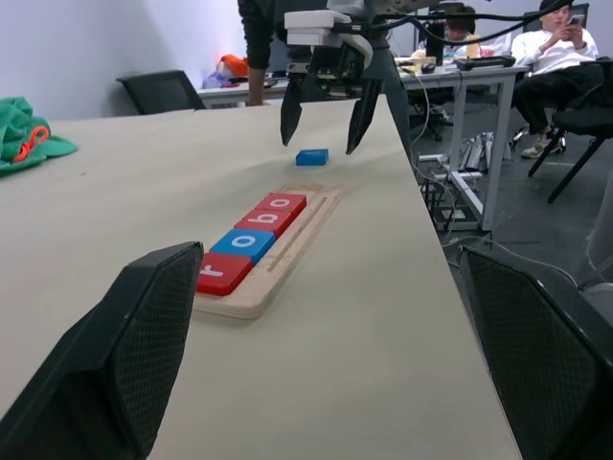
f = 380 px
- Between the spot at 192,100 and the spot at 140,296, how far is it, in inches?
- About 51.8 in, straight-line.
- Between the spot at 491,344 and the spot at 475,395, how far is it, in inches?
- About 1.3 in, straight-line.
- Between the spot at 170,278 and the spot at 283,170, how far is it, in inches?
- About 12.0 in, straight-line.
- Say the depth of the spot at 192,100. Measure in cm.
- About 125.1 cm.
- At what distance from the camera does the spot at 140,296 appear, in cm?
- Depth: 6.6 cm.
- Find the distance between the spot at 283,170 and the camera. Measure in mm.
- Roughly 373 mm.
